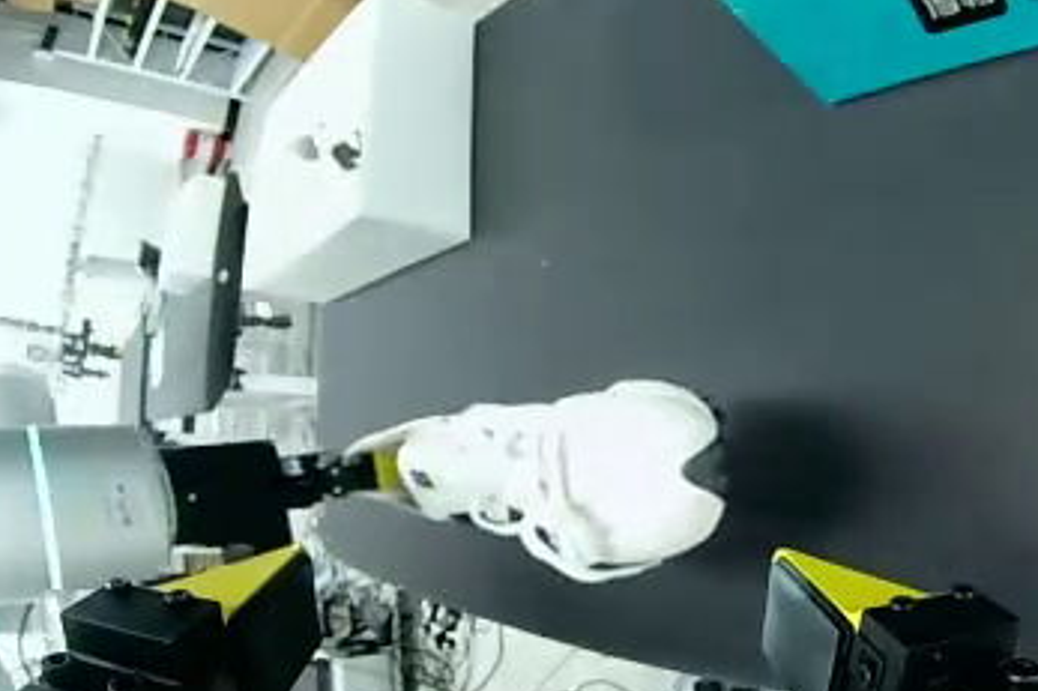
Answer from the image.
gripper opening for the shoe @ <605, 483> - 9.3 centimetres
